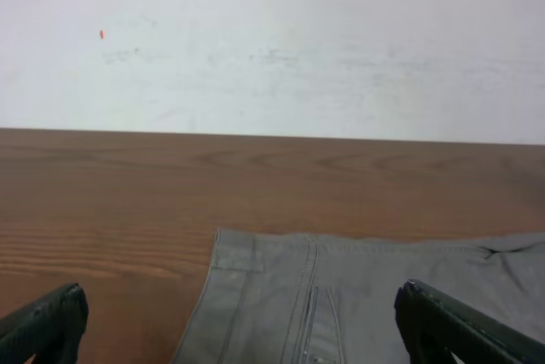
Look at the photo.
The depth of the grey garment at (295,306) is 291 millimetres.
In gripper coordinates, the vertical delta from the gripper's pointing axis to the grey garment at (295,306) is 155 millimetres down.
The lateral offset of the grey garment at (295,306) from the gripper fingertips is 47 millimetres to the right.
